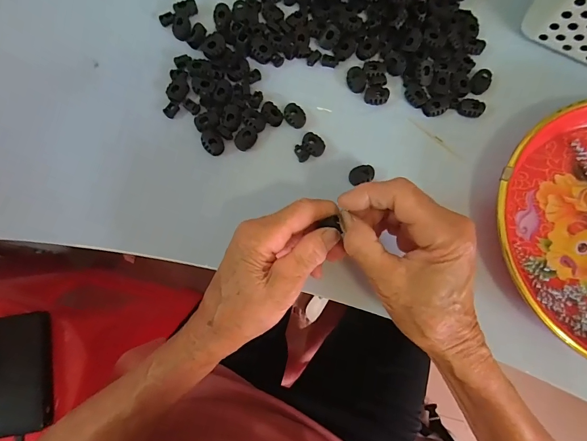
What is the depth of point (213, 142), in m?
0.299
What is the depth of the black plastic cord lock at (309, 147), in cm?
30.6
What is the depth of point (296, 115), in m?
0.306
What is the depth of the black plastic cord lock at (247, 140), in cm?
30.5
